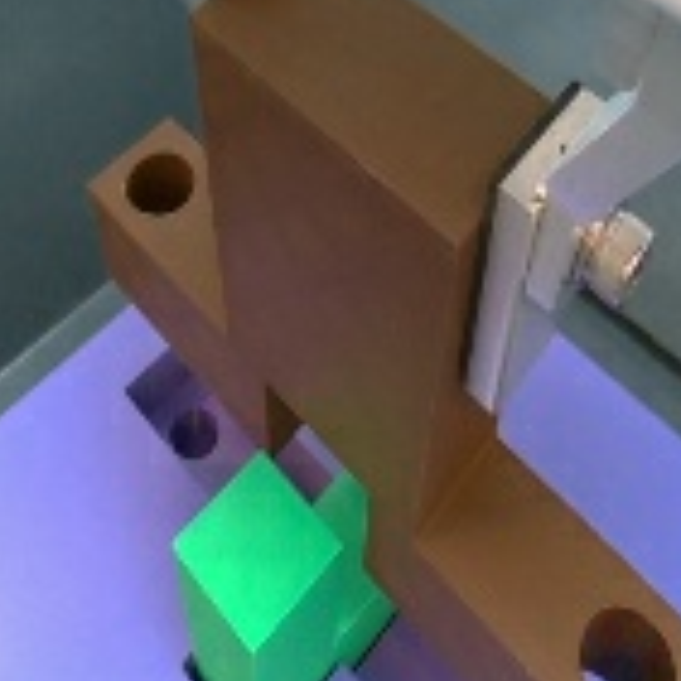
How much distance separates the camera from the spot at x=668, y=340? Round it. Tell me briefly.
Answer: Maybe 35 cm.
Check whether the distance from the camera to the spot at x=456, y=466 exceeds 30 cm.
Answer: nope
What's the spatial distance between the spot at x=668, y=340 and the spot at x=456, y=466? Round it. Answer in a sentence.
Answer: That's roughly 23 cm.
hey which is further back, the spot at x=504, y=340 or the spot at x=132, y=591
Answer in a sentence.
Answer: That would be the spot at x=132, y=591.
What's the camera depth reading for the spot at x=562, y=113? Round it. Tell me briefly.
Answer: Looks like 11 cm.
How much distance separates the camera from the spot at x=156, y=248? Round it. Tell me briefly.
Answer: 20 cm, roughly.
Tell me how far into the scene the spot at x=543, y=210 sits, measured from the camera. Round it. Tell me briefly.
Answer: 10 cm or so.
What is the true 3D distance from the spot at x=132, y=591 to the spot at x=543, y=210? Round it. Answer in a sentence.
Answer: I get 17 cm.
